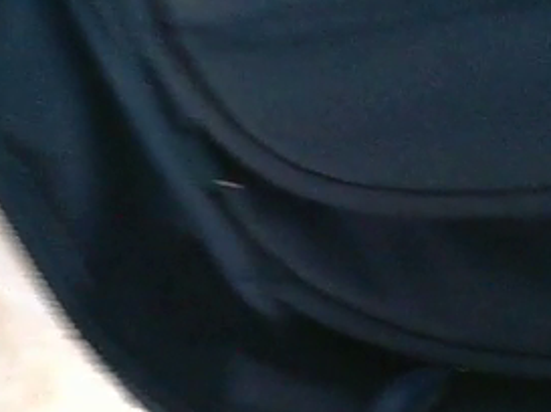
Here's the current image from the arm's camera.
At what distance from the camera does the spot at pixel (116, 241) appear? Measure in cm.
16.5 cm
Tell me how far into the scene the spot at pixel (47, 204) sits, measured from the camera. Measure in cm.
16.5 cm
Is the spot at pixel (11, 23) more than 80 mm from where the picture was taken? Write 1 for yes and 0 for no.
1
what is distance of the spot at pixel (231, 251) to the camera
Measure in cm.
15.9 cm
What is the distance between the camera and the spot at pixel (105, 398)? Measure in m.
0.205 m
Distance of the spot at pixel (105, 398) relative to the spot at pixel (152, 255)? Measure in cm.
5.9 cm
